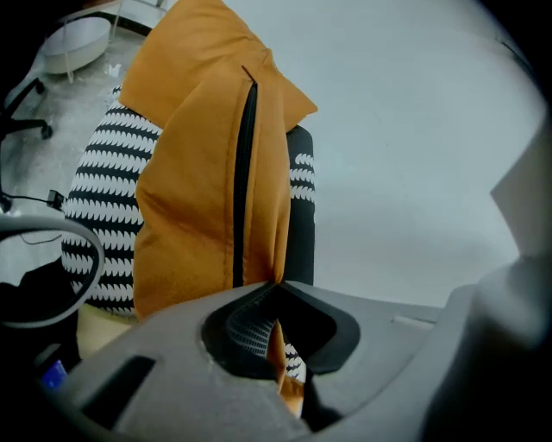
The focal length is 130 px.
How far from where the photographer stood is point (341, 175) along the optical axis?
0.410 m

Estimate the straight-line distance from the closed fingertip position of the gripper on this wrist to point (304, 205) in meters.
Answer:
0.336

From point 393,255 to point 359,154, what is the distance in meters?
0.340

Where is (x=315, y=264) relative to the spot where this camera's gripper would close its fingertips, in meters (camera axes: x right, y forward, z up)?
(0.120, 0.303, -0.102)

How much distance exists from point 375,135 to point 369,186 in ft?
0.667

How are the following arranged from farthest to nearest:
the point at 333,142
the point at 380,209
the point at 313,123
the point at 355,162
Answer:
the point at 313,123
the point at 333,142
the point at 355,162
the point at 380,209

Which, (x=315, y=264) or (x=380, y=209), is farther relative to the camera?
(x=315, y=264)

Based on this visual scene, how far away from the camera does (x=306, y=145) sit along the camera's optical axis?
466 millimetres

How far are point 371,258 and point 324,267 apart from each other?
0.145m

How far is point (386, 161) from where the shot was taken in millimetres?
328

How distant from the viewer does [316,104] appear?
514mm

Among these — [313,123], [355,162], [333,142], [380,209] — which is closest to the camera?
[380,209]

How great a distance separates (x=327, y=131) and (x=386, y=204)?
0.369m

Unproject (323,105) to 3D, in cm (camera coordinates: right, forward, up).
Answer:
(22.4, 48.8, 53.6)

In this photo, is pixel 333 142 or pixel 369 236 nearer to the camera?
pixel 369 236

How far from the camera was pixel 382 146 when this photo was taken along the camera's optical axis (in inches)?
13.31

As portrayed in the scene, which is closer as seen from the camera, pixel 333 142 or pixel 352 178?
pixel 352 178

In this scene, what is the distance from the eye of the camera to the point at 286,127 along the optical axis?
0.378m

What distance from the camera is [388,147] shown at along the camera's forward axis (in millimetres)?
326

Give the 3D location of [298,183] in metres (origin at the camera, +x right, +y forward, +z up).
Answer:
(0.075, 0.434, 0.119)

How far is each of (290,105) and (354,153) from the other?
0.266 m

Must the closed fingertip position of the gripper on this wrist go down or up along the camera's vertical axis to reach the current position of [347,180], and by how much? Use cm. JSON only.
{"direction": "up", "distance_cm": 17.8}

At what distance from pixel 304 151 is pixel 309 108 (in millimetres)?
154

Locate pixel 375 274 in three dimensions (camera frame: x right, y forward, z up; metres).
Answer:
(0.282, 0.303, -0.163)

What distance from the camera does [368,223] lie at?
342 mm

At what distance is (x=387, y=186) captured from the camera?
321 mm
